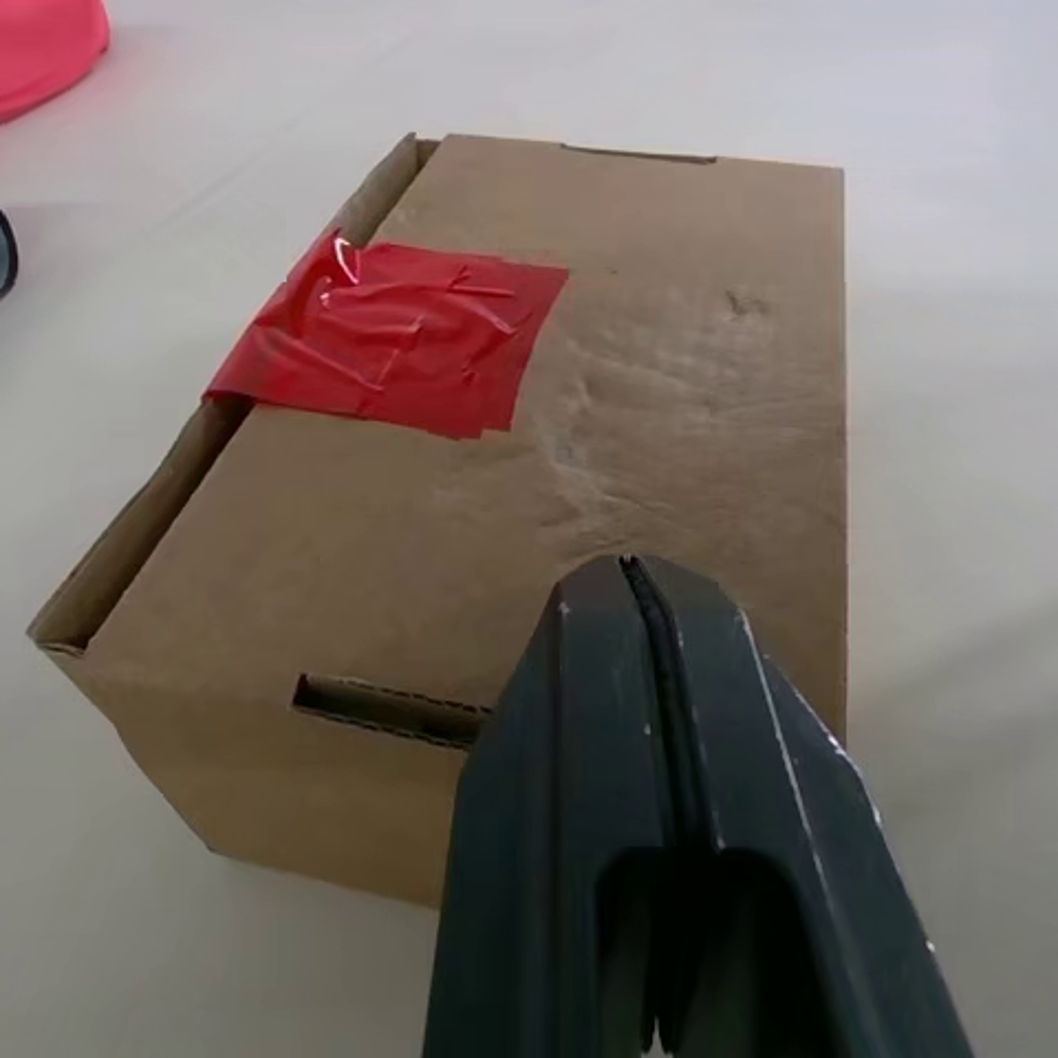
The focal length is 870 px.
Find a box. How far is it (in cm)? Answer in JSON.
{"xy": [296, 627], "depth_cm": 9.5}
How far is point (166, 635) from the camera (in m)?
0.094
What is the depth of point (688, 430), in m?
0.120
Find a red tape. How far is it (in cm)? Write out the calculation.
Pixel: (389, 331)
Edges: (262, 310), (527, 356)
Size in the image = √((527 - 262)² + (356 - 310)²) = 269 px
True size ≈ 4.2 cm
Distance = focal length × true size / size in the image = 870 × 4.2 / 269 = 13.6 cm
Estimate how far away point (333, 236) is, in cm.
14.7
